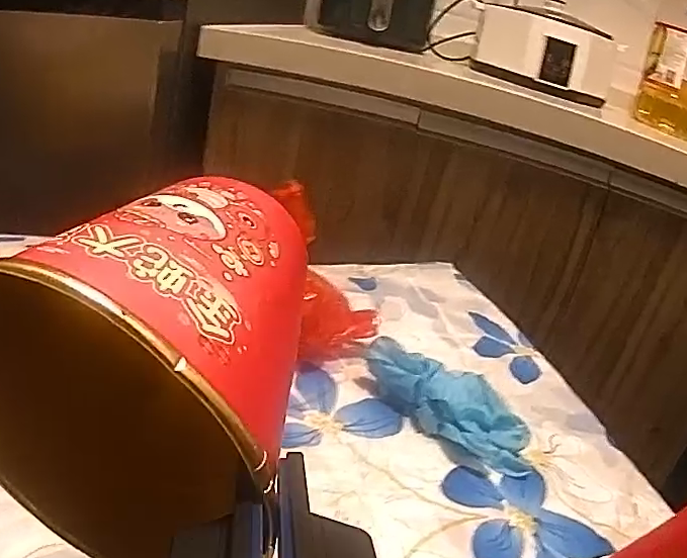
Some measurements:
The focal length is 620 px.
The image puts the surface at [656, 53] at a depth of 105.8cm.
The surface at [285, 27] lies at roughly 109.7cm from the camera.
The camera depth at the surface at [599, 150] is 81.7cm.
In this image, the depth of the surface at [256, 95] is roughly 90.6cm.
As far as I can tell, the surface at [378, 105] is 87.6cm from the camera.
